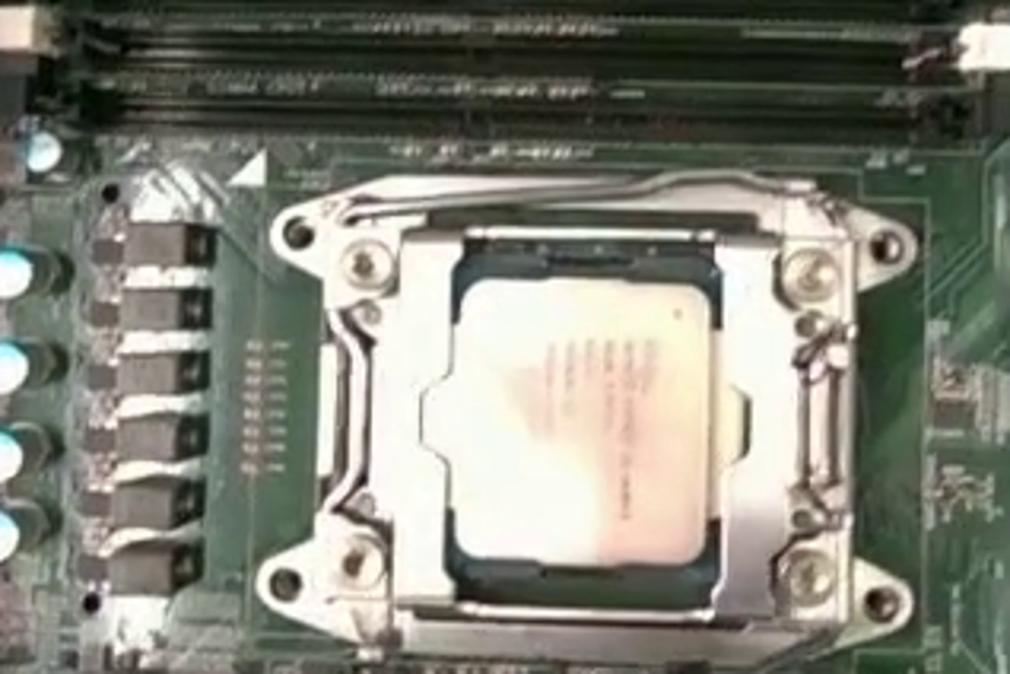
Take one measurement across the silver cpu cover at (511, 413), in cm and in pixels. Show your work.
Real span ≈ 8.3 cm
Edge pixels: (322, 410), (855, 420)
Apparent span = √((855 − 322)² + (420 − 410)²) = 533 px
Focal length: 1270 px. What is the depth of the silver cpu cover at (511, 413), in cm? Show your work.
Depth = focal length × real span ÷ apparent span = 1270 × 8.3 ÷ 533 = 19.8 cm
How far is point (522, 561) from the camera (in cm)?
19.5
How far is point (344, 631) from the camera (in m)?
0.198
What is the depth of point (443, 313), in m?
0.196
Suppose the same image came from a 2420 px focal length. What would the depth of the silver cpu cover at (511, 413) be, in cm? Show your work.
Depth = focal length × real span ÷ apparent span = 2420 × 8.3 ÷ 533 = 37.7 cm
